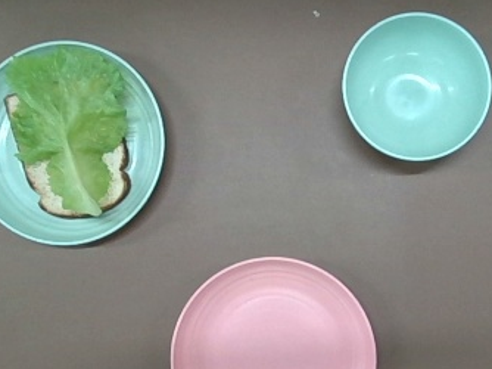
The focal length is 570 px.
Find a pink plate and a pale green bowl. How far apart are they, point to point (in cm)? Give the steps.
Pink plate: pixel (274, 352), depth ≈ 56.9 cm
Pale green bowl: pixel (417, 77), depth ≈ 56.1 cm
Gap across the image ≈ 30.5 cm
Depth gap = 56.9 - 56.1 = 0.8 cm
Total distance = sqrt(gap across the image^2 + depth gap^2) = sqrt(30.5^2 + 0.8^2) = 30.5 cm
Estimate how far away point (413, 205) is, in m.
0.57
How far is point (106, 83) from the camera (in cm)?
55.3
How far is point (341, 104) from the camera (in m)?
0.57
